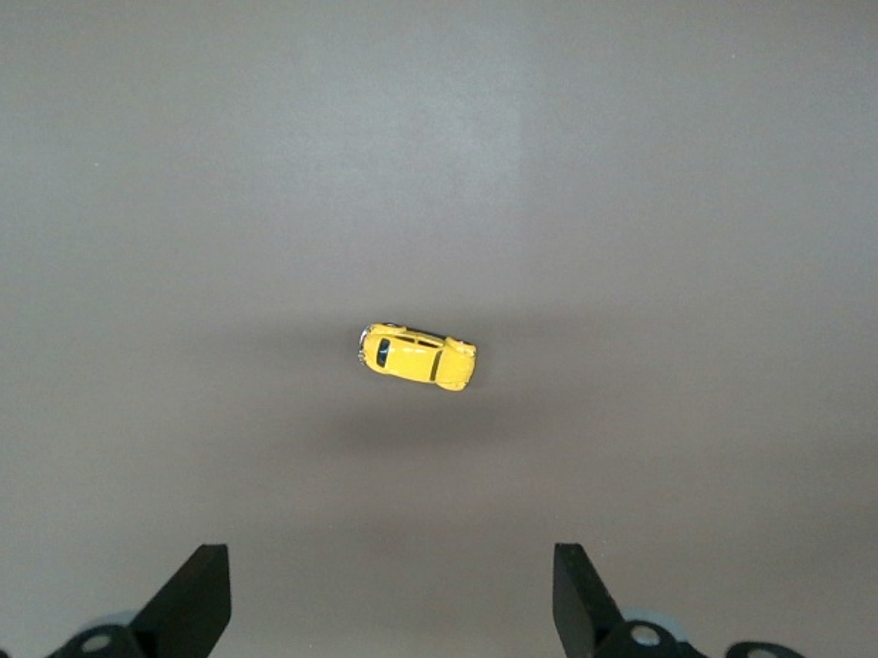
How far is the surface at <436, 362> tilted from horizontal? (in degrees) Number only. 16
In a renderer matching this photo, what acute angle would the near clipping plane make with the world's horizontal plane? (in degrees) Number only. 11
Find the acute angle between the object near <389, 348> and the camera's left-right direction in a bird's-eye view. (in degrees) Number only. 16
